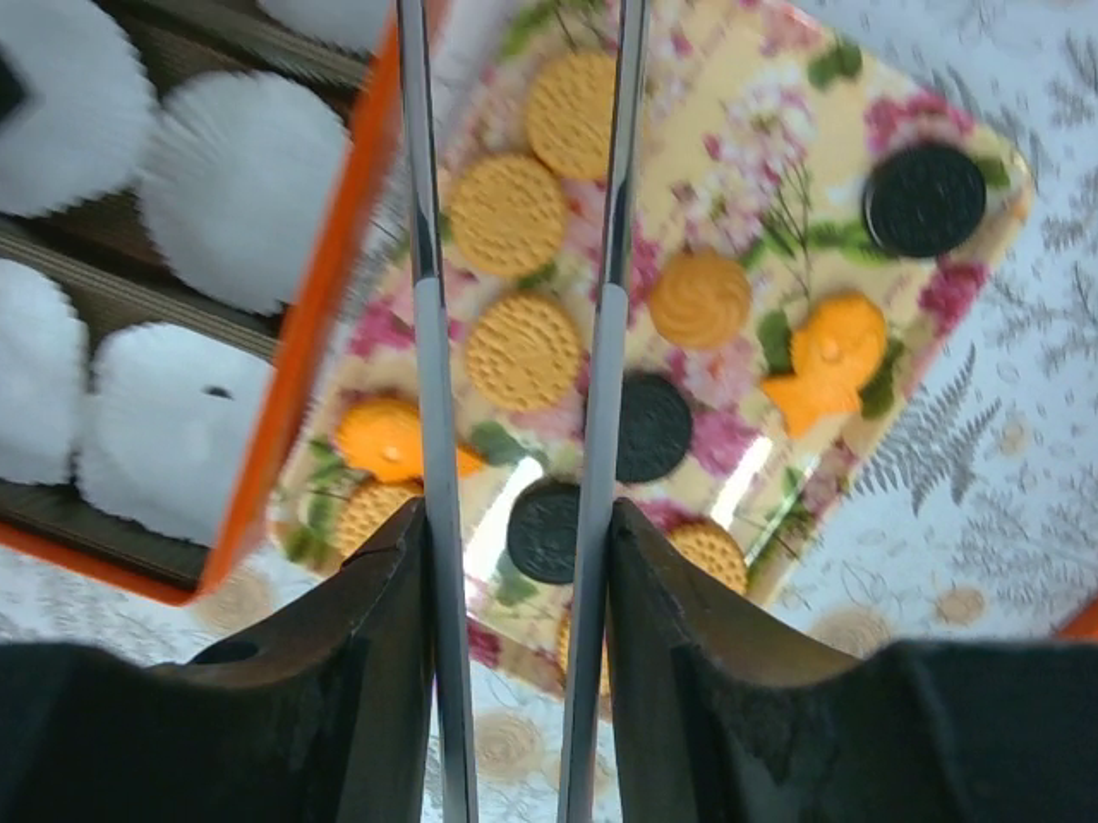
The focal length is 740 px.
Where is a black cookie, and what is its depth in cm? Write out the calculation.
Location: (927, 184)
Endpoints: (863, 201), (985, 201)
Size in pixels = 985 - 863 = 122 px
Actual size: about 4.7 cm
Distance = focal length * actual size / size in pixels = 740 * 4.7 / 122 = 28.5 cm
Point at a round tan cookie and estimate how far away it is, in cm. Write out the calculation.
Location: (506, 204)
Endpoints: (489, 158), (527, 273)
Size in pixels = sqrt((527 - 489)^2 + (273 - 158)^2) = 121 px
Actual size: about 4.8 cm
Distance = focal length * actual size / size in pixels = 740 * 4.8 / 121 = 29.4 cm
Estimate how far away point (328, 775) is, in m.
0.062
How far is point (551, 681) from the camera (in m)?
0.341
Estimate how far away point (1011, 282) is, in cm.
31.2
